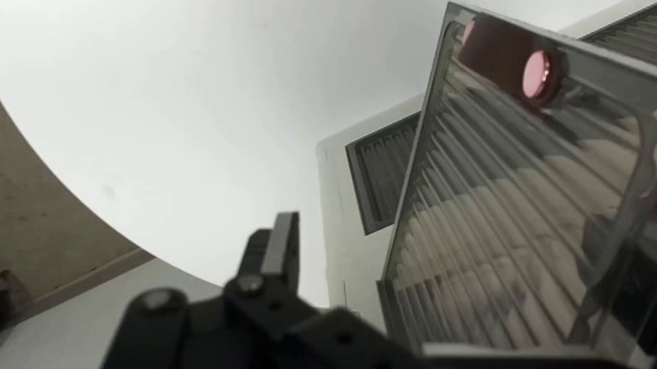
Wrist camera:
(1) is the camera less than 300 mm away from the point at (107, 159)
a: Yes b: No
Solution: b
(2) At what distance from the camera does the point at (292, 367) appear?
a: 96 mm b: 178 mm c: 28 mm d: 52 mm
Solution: a
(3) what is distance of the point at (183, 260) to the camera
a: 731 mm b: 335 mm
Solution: a
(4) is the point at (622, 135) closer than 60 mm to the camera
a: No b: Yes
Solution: a
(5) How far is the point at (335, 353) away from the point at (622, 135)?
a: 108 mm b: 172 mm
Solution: a
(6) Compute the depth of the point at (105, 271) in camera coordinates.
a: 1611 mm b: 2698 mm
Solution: a
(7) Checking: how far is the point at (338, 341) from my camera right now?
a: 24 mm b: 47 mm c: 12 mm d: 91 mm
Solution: d
